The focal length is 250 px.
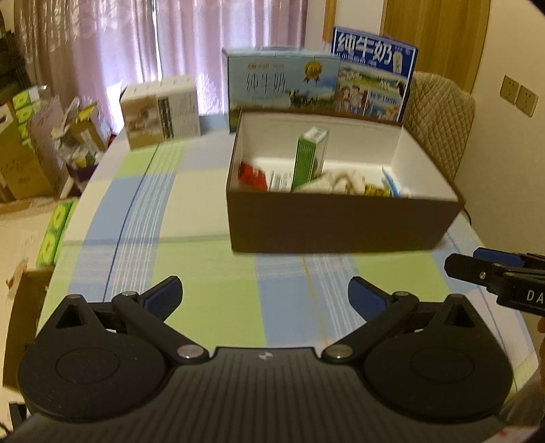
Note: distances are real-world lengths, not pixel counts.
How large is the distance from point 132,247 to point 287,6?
4.645 ft

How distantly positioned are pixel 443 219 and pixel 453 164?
78.4 cm

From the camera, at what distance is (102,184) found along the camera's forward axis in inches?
18.04

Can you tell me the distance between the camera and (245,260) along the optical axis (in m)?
0.35

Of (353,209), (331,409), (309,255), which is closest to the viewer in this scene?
(331,409)

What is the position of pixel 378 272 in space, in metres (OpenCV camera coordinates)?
(0.167, 0.082, 0.345)

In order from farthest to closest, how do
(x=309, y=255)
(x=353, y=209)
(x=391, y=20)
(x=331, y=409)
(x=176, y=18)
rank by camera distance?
1. (x=176, y=18)
2. (x=391, y=20)
3. (x=309, y=255)
4. (x=353, y=209)
5. (x=331, y=409)

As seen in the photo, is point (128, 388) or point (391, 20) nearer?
point (128, 388)

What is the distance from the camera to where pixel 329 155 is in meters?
0.52

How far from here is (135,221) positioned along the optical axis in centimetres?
39.5

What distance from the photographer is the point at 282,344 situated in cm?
27.2

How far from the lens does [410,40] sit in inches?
21.81

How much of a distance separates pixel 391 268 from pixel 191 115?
20.40 inches

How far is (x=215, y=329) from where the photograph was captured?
282 millimetres

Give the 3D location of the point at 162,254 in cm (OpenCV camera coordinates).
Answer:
(-15.4, 5.5, 35.4)

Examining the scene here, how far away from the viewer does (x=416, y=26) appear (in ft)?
1.69

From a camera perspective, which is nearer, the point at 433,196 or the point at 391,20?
the point at 433,196

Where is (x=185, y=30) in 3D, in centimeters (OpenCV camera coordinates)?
(-45.1, -104.6, 108.6)

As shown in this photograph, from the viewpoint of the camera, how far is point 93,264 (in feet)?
1.08

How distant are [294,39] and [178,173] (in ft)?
3.98

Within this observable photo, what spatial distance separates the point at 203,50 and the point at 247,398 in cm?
156.5

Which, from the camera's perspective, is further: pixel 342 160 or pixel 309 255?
pixel 342 160

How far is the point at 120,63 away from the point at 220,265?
1.47 meters
